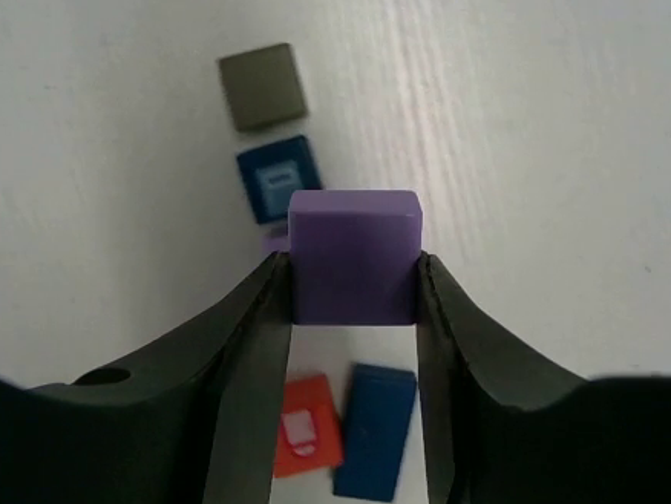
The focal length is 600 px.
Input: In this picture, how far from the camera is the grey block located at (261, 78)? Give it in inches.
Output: About 9.1 in.
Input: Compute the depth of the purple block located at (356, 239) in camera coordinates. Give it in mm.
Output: Approximately 138 mm.
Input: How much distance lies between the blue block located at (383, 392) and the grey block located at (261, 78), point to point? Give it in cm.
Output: My estimate is 14.6 cm.
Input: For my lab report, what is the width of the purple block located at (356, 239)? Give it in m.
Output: 0.030 m or so.
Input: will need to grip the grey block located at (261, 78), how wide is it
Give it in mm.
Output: I'd estimate 28 mm.
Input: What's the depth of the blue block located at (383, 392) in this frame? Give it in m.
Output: I'd estimate 0.268 m.
